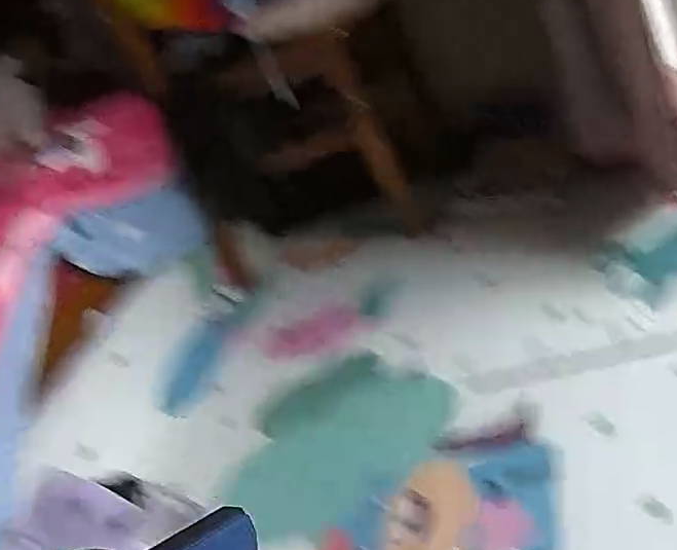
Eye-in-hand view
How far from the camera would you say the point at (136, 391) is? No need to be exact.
49 inches
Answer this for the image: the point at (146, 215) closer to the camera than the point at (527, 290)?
No
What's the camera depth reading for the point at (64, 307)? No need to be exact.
45 inches
